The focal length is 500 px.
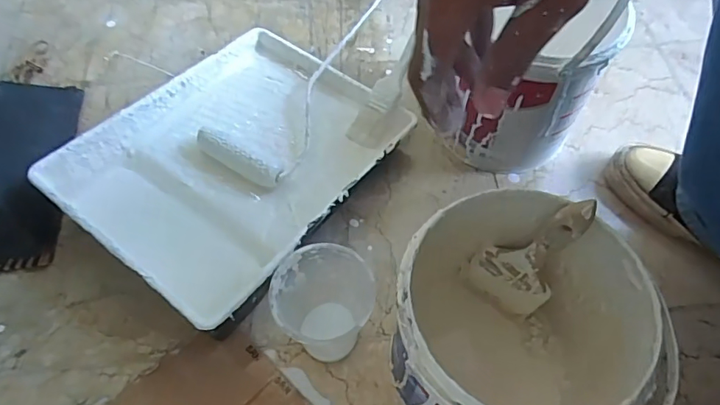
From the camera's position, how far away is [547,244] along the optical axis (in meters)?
0.406

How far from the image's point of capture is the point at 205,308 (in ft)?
1.499

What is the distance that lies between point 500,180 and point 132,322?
17.89 inches

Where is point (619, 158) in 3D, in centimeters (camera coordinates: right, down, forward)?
(31.1, -5.2, 59.7)

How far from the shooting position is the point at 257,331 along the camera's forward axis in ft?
1.706

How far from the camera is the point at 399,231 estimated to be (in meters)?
0.582

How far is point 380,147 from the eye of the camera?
61.9 centimetres

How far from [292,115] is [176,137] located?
0.483 feet

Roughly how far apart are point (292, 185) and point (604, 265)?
335mm

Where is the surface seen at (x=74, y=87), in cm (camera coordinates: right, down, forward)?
(-38.4, -15.5, 67.1)

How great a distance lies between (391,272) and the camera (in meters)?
0.562

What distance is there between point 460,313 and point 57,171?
1.701 feet

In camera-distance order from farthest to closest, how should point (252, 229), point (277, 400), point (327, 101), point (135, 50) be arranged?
point (135, 50) > point (327, 101) > point (252, 229) > point (277, 400)

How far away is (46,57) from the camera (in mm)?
710

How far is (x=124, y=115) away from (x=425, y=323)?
1.513ft

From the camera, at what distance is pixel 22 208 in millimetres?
555

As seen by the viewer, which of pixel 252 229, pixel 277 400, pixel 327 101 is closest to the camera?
pixel 277 400

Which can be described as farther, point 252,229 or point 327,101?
point 327,101

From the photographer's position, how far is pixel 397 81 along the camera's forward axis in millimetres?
606

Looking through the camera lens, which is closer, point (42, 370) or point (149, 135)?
point (42, 370)

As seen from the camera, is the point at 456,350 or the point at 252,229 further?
the point at 456,350

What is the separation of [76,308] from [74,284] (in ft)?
0.095

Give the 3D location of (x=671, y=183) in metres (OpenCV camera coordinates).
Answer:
(0.353, -0.021, 0.566)
